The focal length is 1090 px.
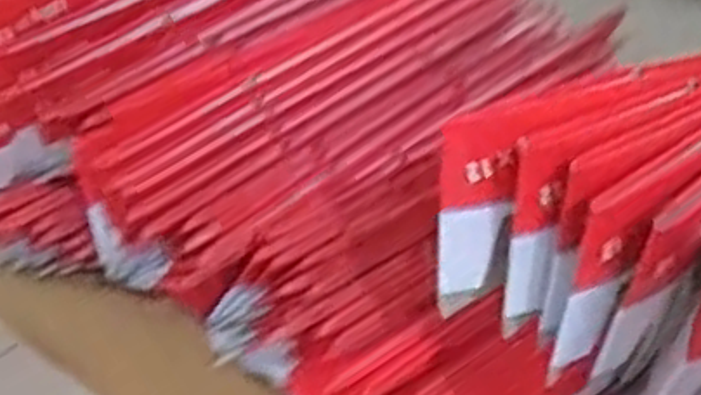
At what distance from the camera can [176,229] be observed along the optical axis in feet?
2.125

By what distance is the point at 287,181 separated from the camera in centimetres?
67.7

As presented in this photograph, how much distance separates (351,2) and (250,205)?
0.178 metres

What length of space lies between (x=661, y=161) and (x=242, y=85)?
1.038 feet

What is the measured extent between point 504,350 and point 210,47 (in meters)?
0.273

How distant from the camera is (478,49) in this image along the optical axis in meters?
0.758

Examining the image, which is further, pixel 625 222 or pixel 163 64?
pixel 163 64

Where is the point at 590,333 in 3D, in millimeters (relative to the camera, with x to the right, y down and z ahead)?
(107, 61, 480)

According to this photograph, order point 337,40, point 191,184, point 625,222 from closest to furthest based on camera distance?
point 625,222
point 191,184
point 337,40

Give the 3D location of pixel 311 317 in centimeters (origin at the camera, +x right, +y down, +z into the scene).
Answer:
(-2.2, 6.8, 61.5)

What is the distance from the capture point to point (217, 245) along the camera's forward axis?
0.645 meters

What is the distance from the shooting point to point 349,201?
0.675 m

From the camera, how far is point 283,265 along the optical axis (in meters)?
0.626

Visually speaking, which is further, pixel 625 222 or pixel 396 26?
pixel 396 26

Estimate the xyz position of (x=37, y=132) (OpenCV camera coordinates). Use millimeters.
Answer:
(-203, -42, 726)

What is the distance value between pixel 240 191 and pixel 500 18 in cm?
24.1

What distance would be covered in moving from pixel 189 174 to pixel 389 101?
14.8 cm

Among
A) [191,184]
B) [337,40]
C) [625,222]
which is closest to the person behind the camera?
[625,222]

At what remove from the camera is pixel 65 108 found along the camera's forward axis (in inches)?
27.23

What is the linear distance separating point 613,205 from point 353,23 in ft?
1.110

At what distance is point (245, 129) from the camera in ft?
2.253

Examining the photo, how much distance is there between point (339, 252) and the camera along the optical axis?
2.106 ft
